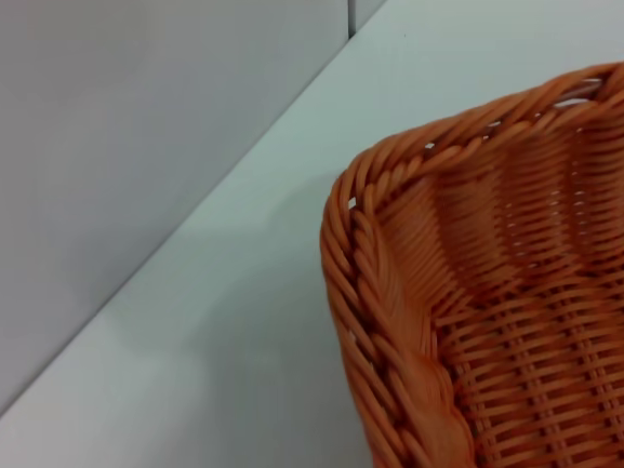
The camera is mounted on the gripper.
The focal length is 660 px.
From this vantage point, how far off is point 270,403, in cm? 26.6 centimetres
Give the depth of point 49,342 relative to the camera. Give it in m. 0.262 metres
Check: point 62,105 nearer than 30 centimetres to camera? yes
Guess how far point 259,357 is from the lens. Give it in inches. 10.7 inches
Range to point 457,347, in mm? 255 millimetres
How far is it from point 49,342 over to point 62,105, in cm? 11.5 centimetres
